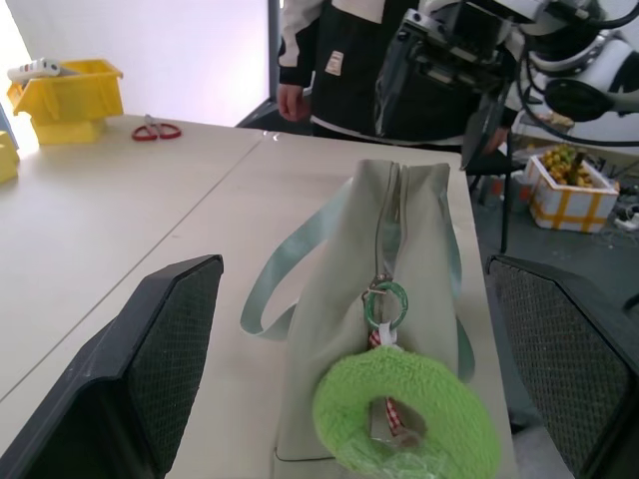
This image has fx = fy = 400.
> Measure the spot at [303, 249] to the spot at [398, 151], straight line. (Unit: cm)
57
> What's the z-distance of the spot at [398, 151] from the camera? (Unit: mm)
810
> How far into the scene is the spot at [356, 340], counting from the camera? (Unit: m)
0.19
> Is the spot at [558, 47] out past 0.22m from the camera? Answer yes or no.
yes
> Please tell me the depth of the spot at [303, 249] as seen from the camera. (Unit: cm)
30
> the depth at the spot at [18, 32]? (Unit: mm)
773
